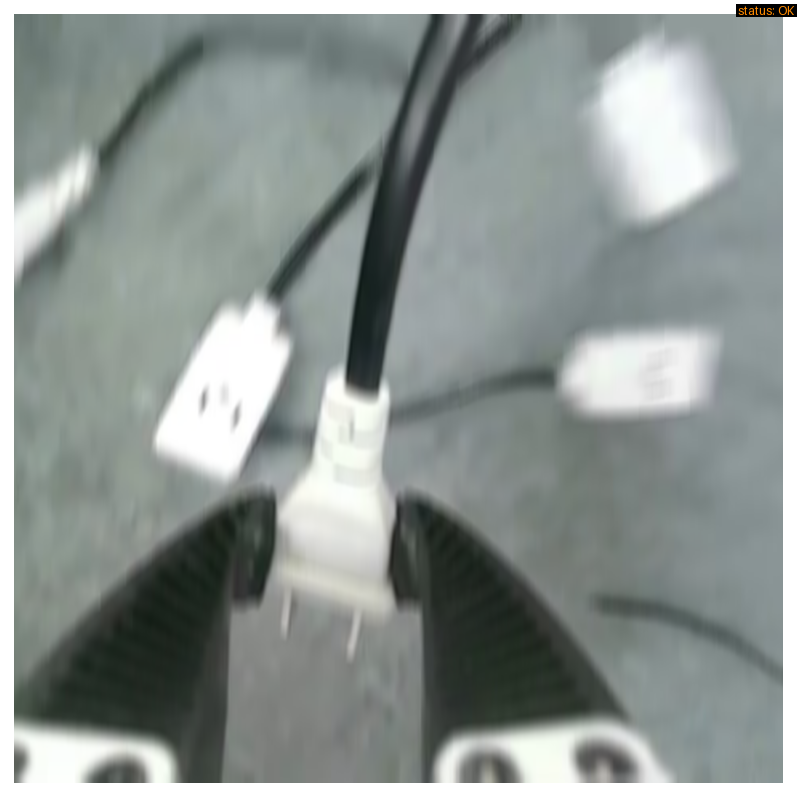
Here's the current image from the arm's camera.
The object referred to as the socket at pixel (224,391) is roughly 6.5 cm long.
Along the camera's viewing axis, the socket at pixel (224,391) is 23.6 cm out.
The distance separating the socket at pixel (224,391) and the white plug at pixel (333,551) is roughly 12.1 cm.
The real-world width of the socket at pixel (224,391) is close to 3.0 cm.
